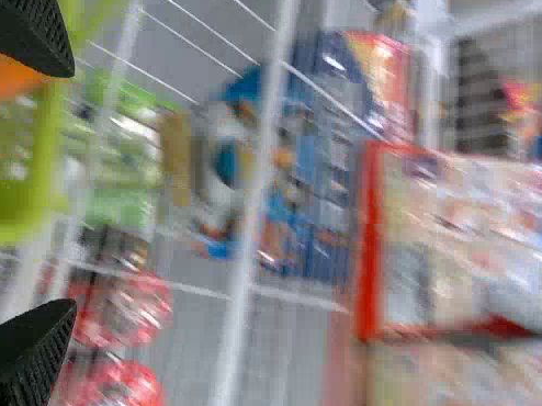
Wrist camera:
the beige bag at (473, 233) depth (centimeters): 34.1
the spot at pixel (395, 81) observed depth (centimeters): 47.6
camera range to the spot at pixel (520, 354) (centimeters): 31.7
